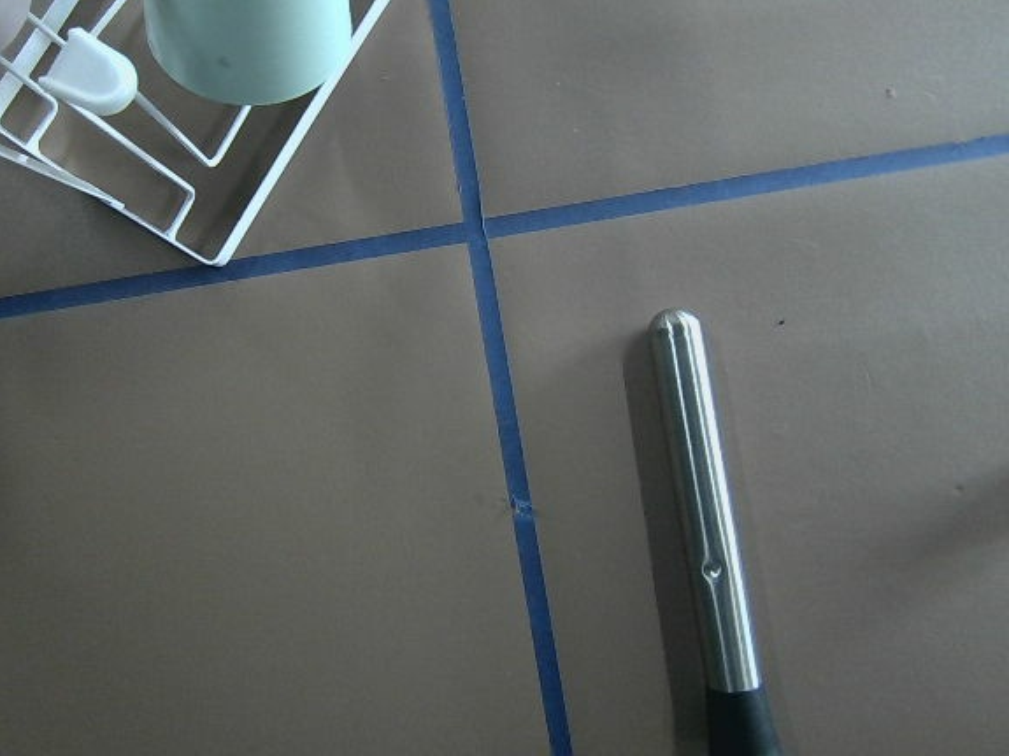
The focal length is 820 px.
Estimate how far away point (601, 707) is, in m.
0.386
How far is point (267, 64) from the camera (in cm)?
28.2
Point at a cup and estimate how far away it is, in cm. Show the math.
Location: (246, 0)
Opposite edges: (144, 9), (350, 9)
Apparent span = 350 - 144 = 206 px
Actual span ≈ 7.0 cm
Depth = focal length × actual span / apparent span = 820 × 7.0 / 206 = 27.9 cm
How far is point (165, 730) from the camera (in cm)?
38.6
